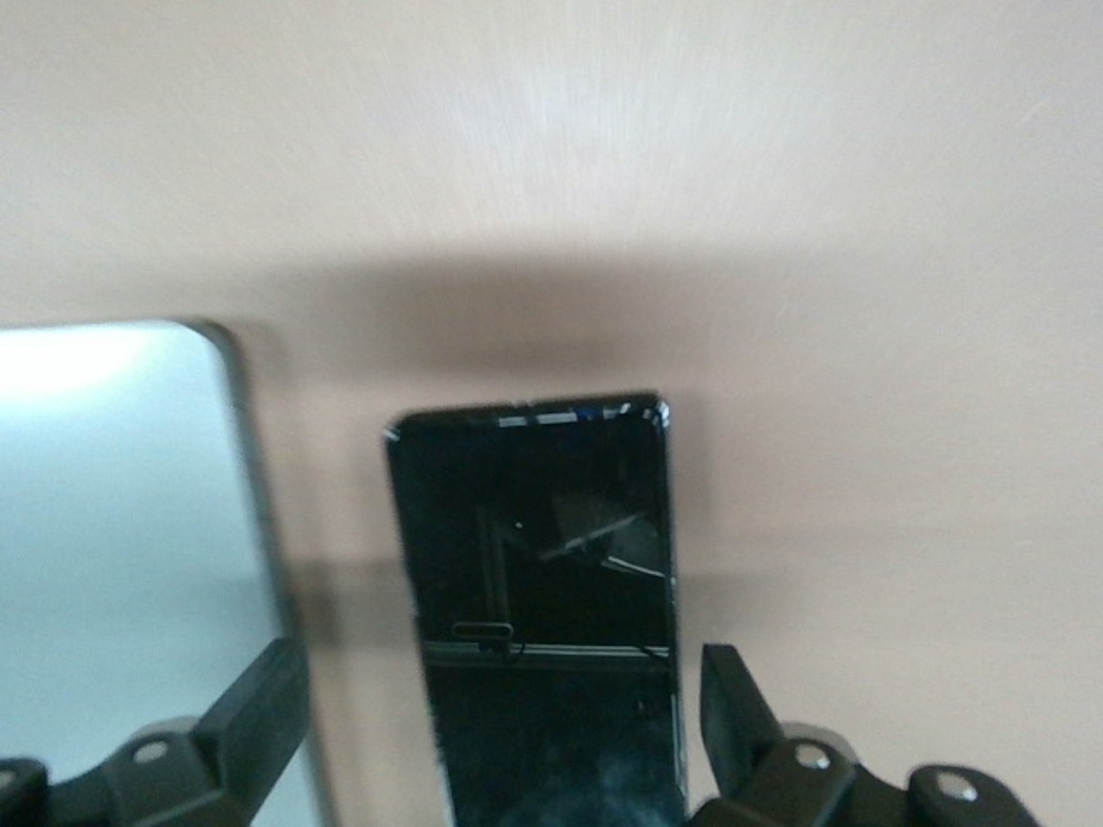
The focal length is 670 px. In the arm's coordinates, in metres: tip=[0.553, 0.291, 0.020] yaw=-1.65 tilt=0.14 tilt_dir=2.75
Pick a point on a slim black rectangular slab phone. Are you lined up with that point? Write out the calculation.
Slim black rectangular slab phone: at (536, 586)
Going straight down, the gripper lands at: (514, 643)
Gap right in the picture ≈ 0.007 m
Gap up in the picture ≈ 0.017 m
Picture right, in the arm's axes = (cos(yaw), sin(yaw)) = (cos(-1.65), sin(-1.65)) = (-0.079, -0.997)
Picture up, in the arm's axes = (-sin(yaw), cos(yaw)) = (0.997, -0.079)
Move = gap right * picture right + gap up * picture up = 0.007 * (-0.079, -0.997) + 0.017 * (0.997, -0.079) = (0.016, -0.008) m
Target = tip + move = (0.553, 0.291) + (0.016, -0.008) = (0.569, 0.283) m
Length of the move = sqrt(0.016^2 + (-0.008)^2) = 0.018 m
Lined up (within 0.02 m)? 0.018 < 0.02, so yes
